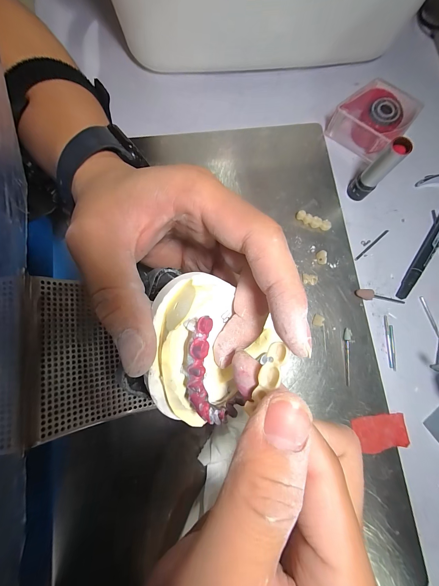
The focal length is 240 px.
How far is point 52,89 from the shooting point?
0.559 ft

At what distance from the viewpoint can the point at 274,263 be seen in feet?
0.30

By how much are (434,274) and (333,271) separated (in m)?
0.09

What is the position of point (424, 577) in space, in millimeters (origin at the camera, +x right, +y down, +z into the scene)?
(152, 210, 181)

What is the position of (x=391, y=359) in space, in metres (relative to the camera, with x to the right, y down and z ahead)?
(0.147, 0.057, 0.210)

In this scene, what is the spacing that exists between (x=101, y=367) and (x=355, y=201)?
0.27 metres

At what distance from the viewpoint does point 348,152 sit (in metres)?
0.25

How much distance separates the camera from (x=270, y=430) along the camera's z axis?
8.0 centimetres

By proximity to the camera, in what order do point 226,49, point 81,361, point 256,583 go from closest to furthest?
1. point 256,583
2. point 81,361
3. point 226,49

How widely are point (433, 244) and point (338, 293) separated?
0.09 m

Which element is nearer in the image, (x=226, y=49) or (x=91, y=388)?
(x=91, y=388)

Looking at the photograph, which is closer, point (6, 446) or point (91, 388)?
point (6, 446)

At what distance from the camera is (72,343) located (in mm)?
164

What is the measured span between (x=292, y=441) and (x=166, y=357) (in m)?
0.05

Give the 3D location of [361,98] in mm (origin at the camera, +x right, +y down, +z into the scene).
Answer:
(132, -180, 226)

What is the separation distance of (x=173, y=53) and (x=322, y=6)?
0.443ft

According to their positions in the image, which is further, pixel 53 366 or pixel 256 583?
pixel 53 366

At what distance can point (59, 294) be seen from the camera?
16.4 cm

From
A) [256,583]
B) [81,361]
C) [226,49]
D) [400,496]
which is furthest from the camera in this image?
[226,49]

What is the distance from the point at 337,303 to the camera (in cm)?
21.7

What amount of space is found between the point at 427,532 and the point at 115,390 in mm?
258

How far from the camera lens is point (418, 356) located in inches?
8.30

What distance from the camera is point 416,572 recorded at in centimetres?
18.1
